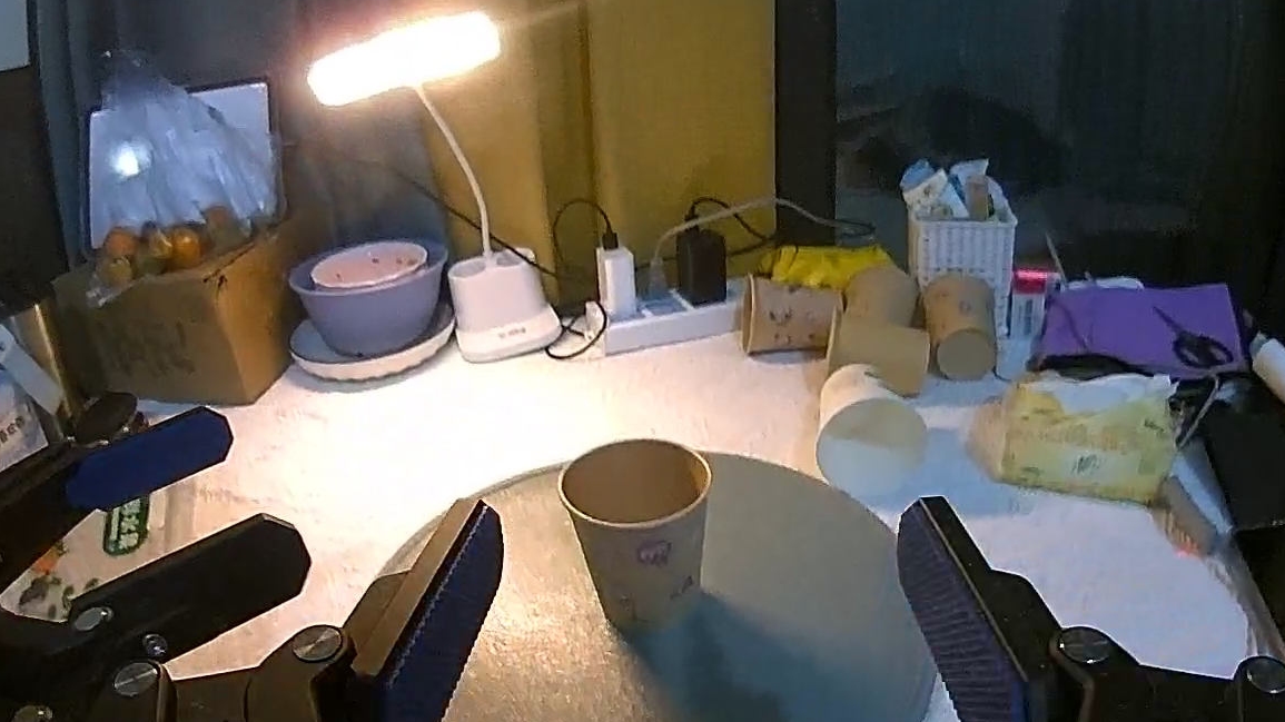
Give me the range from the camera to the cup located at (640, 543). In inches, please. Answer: 11.6 in
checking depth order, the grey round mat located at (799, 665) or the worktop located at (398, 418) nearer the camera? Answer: the grey round mat
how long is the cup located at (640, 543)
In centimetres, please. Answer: 9.1 cm
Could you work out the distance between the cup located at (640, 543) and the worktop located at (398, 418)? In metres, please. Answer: 0.325 m
